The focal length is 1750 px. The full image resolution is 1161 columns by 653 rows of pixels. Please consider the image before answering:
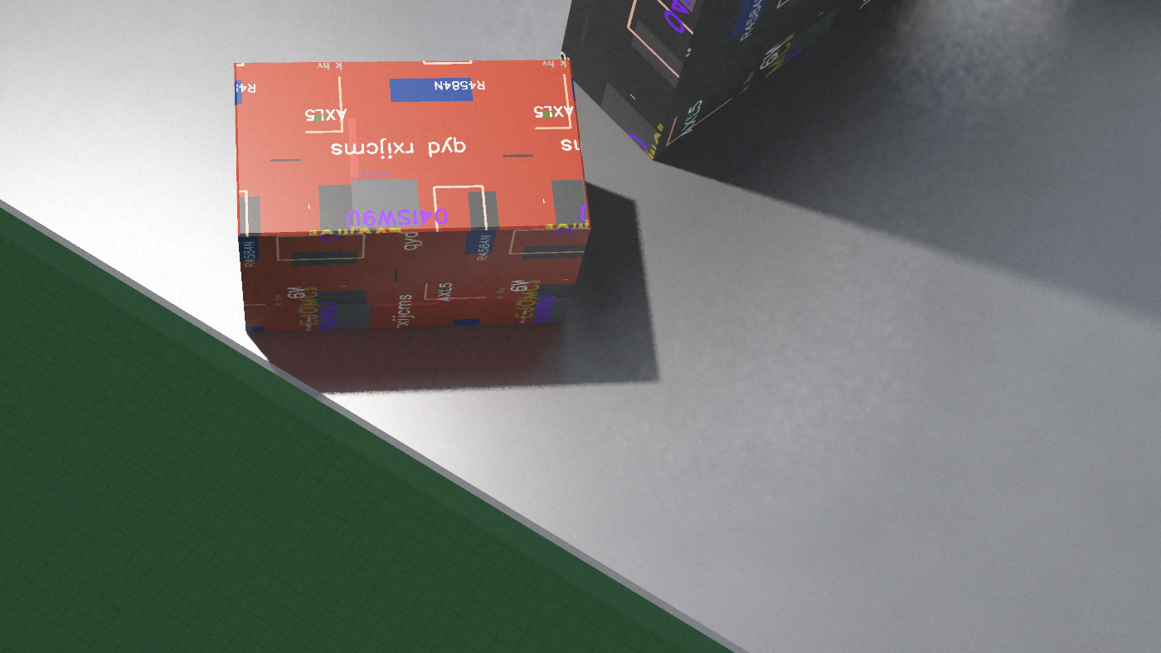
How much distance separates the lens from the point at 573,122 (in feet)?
1.961

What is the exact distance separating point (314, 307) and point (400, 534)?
954 mm

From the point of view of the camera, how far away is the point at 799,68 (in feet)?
2.328

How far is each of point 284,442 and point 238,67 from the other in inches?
39.72

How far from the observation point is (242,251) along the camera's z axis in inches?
22.49

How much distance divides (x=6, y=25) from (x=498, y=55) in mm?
188

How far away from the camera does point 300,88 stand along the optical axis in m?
0.589

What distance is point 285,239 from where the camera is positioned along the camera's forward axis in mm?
567

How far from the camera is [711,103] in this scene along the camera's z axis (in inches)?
26.80

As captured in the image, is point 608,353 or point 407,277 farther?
point 608,353

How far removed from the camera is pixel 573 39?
0.673 meters

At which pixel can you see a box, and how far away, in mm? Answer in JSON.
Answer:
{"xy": [407, 193], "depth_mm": 577}

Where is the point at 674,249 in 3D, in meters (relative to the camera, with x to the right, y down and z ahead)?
(0.036, -0.029, 0.664)

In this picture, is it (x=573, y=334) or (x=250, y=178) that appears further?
(x=573, y=334)

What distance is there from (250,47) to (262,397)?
936mm

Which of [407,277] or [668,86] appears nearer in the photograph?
[407,277]

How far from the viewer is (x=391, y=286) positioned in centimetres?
60.4

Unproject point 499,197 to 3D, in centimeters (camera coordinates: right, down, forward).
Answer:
(-2.7, -4.3, 58.1)
